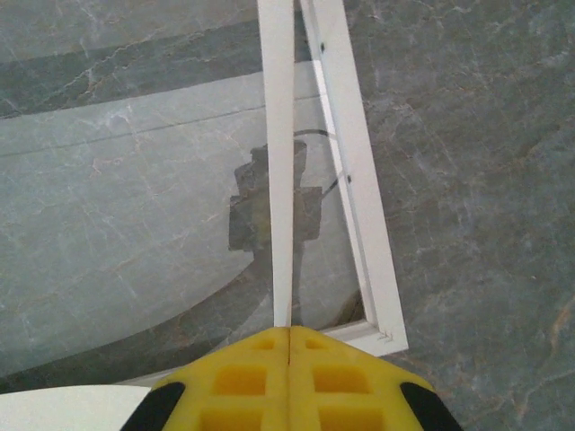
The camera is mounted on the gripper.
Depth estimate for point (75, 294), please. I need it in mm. 246 mm
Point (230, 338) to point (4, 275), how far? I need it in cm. 16.2 cm
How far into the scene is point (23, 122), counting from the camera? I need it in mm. 227 mm
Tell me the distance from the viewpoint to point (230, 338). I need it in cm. 26.0 cm
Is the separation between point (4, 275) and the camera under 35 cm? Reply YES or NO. YES
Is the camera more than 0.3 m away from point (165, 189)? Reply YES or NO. NO
